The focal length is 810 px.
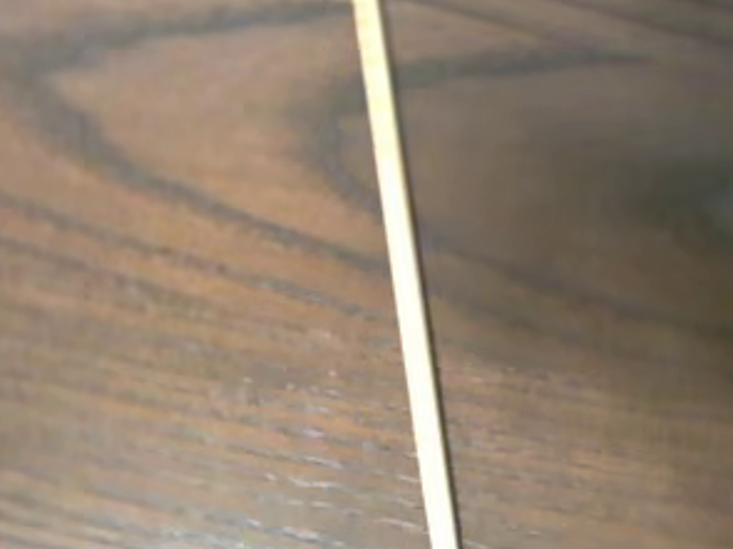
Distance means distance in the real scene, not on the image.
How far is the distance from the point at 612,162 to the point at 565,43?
3.9 centimetres

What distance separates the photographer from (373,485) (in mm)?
217

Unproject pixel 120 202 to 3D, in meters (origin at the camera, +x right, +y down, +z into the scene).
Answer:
(-0.071, -0.020, 0.238)

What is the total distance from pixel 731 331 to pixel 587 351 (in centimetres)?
4.1

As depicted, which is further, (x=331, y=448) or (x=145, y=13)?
(x=145, y=13)

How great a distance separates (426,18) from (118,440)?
151 mm

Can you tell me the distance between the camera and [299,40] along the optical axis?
246 mm

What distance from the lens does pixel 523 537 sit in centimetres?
21.2

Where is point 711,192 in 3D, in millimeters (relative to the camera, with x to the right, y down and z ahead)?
(99, -23, 230)

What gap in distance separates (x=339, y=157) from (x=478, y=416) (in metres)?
0.084

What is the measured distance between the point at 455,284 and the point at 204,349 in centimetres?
7.3

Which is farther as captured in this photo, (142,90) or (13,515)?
(142,90)

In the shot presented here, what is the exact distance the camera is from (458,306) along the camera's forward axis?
226 millimetres

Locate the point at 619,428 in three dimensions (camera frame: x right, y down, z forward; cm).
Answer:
(7.0, 4.2, 21.7)

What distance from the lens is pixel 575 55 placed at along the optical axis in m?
0.241

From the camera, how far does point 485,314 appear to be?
0.226 m

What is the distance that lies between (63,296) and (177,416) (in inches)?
1.89

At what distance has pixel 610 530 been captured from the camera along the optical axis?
0.211 metres

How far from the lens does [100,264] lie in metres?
0.234

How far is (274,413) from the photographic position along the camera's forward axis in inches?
8.75

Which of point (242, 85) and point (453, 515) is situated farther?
point (242, 85)
